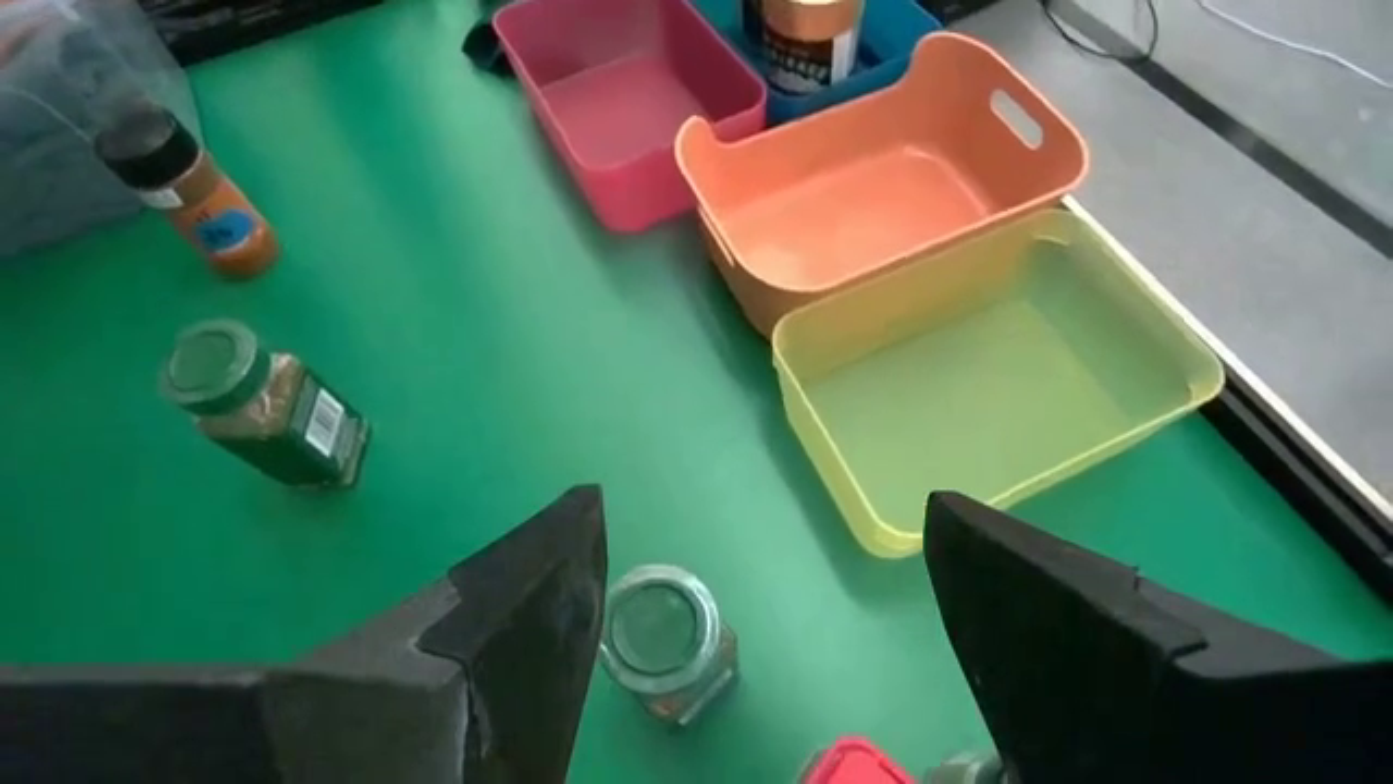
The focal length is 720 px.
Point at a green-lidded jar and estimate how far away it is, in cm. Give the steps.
Pixel: (268, 412)
Opposite edges: (174, 349), (360, 465)
Span in pixels = √((360 - 174)² + (465 - 349)²) = 219 px
True span ≈ 10.8 cm
Distance from the camera = focal length · true span / span in pixels = 720 · 10.8 / 219 = 35.5 cm
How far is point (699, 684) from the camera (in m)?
0.25
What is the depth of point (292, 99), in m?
0.56
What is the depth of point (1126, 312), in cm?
37.2
